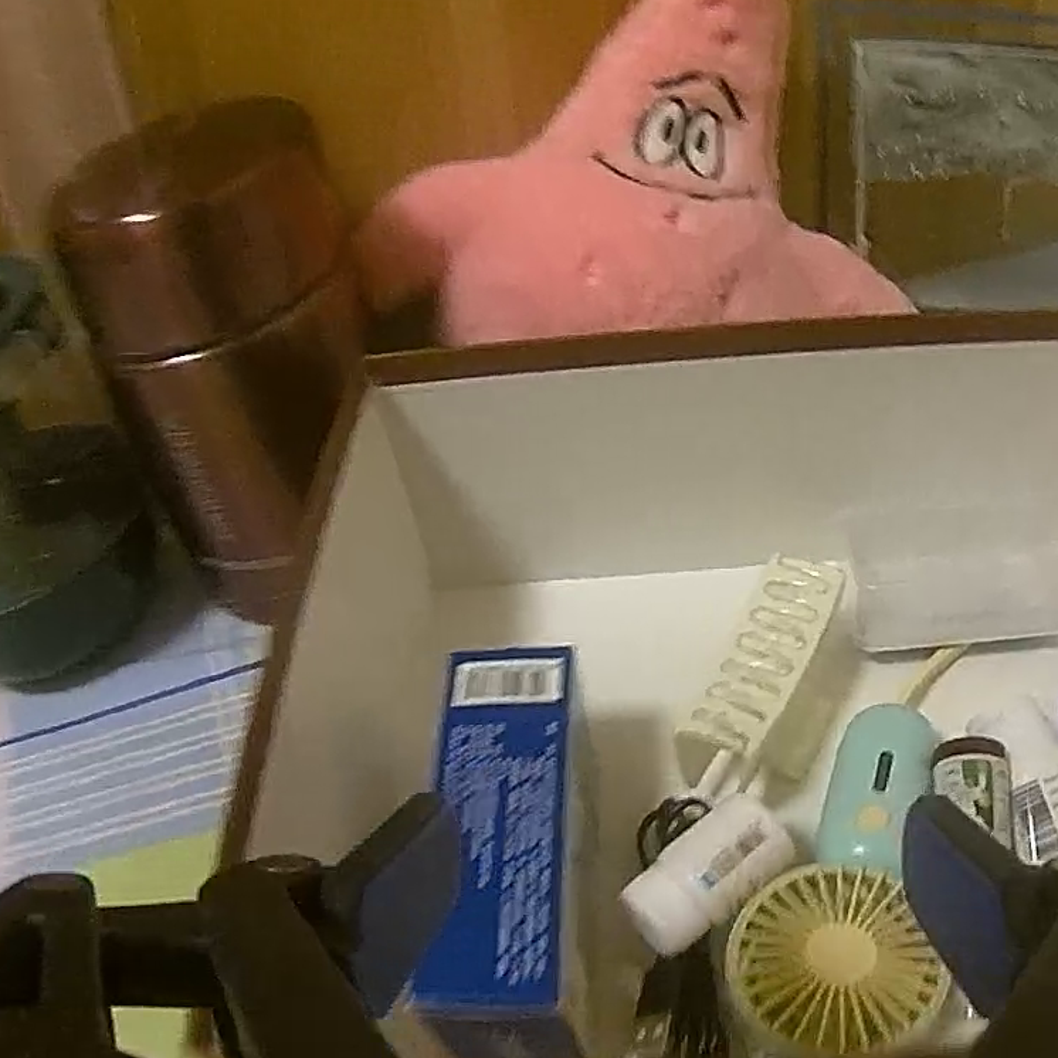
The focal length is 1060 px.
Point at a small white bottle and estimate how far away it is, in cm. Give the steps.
Pixel: (705, 880)
Edge pixels: (638, 934), (776, 813)
Apparent size = sqrt((776 - 638)^2 + (934 - 813)^2) = 184 px
Real size: about 5.2 cm
Depth = focal length * real size / apparent size = 1060 * 5.2 / 184 = 30.0 cm
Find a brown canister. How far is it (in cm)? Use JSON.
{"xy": [216, 355], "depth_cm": 34.3}
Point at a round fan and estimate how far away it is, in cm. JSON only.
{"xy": [833, 958], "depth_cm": 27.7}
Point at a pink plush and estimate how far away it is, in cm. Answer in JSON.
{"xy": [670, 170], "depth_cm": 38.9}
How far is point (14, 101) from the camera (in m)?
0.985
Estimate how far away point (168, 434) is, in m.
0.357
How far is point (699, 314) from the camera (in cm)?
37.9
